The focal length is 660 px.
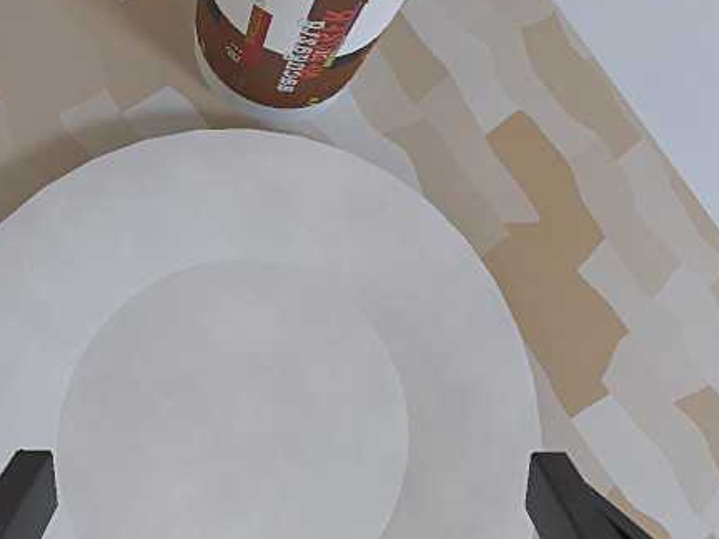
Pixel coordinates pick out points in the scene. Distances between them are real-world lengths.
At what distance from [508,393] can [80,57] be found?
194mm

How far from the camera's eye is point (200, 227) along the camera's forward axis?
22.3 centimetres

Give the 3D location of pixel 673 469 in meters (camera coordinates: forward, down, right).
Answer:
(0.272, 0.076, 0.119)

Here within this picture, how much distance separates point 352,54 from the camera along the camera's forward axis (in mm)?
196

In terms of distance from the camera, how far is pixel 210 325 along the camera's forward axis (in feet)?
0.737

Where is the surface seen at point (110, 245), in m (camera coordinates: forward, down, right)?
(0.212, -0.008, -0.082)

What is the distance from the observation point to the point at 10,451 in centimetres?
19.9

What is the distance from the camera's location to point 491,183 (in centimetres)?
26.6

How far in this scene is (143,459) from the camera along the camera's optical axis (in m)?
0.214

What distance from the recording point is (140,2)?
0.770ft

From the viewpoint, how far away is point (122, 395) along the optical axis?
214 millimetres

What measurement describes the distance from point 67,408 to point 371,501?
4.18 inches

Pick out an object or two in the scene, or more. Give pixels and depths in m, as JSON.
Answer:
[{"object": "plate", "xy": [232, 391], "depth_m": 0.224}]
